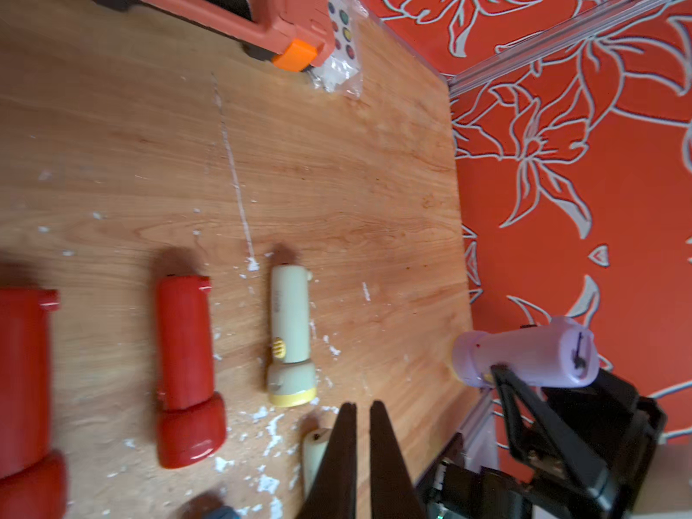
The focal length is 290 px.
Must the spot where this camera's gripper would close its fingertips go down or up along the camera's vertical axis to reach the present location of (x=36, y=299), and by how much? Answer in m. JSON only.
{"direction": "up", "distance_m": 0.027}

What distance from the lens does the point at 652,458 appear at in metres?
0.19

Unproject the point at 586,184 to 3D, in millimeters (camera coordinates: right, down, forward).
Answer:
(507, -148, 581)

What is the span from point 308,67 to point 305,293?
0.24m

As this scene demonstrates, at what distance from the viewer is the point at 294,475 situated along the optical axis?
12.22 inches

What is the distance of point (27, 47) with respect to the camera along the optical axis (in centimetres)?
19.1

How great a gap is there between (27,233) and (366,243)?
32.5 centimetres

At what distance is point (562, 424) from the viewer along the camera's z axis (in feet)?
0.64

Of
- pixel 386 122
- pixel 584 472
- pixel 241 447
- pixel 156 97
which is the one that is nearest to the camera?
pixel 584 472

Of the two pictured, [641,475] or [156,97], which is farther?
[156,97]

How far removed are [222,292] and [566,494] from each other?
0.988 ft

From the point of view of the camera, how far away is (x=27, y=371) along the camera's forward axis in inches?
6.45

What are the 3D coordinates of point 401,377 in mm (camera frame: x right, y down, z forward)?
(89, 174, 461)

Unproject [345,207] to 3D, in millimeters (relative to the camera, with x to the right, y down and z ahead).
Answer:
(1, -67, 395)

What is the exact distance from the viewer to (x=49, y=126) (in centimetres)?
19.6

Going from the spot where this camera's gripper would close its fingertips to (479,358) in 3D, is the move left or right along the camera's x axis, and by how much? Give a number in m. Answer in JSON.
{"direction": "right", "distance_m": 0.116}

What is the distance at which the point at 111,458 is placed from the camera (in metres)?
0.21

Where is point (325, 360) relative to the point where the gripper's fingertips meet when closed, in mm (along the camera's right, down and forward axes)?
(-29, 64, 254)

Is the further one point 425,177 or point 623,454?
point 425,177

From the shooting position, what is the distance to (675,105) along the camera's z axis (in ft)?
1.59

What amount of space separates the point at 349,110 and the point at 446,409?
1.750ft

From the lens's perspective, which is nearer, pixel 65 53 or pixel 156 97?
pixel 65 53

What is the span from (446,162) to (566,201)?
0.890 feet

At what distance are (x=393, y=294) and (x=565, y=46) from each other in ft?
2.10

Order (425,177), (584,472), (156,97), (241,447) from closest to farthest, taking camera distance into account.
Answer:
(584,472) < (156,97) < (241,447) < (425,177)

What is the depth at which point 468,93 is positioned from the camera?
0.74m

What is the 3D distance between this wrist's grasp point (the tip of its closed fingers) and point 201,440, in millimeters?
173
